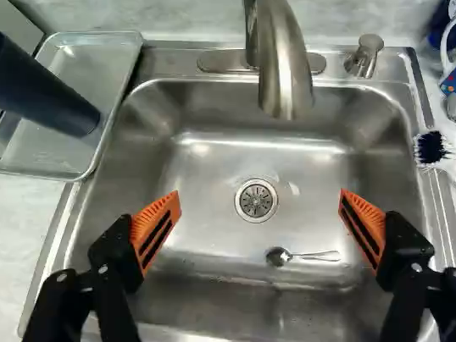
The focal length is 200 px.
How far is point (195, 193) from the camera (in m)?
0.55
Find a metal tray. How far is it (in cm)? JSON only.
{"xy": [94, 62], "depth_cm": 43.9}
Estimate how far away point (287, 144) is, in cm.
56.3
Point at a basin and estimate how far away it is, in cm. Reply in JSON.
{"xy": [258, 179], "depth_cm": 56.0}
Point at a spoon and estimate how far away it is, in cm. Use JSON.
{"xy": [277, 256], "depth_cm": 48.3}
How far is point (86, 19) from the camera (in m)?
0.43
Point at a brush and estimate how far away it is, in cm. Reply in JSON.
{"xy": [435, 152], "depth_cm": 29.7}
